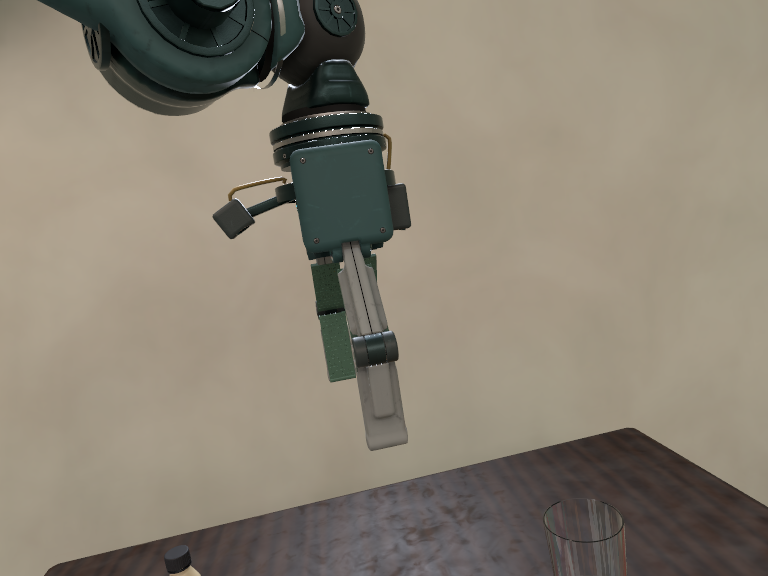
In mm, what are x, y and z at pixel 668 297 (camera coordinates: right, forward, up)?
(736, 1393, -25)

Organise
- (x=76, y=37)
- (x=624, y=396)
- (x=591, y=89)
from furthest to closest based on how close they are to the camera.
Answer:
(x=624, y=396) → (x=591, y=89) → (x=76, y=37)

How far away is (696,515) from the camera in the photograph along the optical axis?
2.360ft

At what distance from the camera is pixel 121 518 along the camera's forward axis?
4.061 feet

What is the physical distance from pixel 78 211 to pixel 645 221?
1331 millimetres

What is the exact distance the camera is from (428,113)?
1247mm

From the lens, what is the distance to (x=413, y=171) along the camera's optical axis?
4.121 feet

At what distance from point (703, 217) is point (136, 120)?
1382 millimetres

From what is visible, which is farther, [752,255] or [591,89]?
[752,255]

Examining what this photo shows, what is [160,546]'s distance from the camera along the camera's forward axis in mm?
868

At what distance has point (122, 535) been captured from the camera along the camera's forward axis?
124.2cm

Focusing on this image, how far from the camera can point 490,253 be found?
130.6 centimetres

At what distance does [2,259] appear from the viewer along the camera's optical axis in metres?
1.141

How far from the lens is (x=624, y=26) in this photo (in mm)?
1297

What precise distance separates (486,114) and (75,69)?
2.948 feet

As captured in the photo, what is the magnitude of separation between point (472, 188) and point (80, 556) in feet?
4.081

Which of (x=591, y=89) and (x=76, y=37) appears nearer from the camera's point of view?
(x=76, y=37)

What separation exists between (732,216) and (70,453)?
67.30 inches

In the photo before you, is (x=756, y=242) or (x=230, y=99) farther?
(x=756, y=242)

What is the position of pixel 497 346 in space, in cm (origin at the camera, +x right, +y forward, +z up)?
(28.1, 133.5, -14.5)

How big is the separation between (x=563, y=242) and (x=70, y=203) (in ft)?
3.709

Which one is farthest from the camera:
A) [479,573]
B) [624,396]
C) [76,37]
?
[624,396]

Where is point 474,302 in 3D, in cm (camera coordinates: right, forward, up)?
(22.1, 131.3, -3.5)
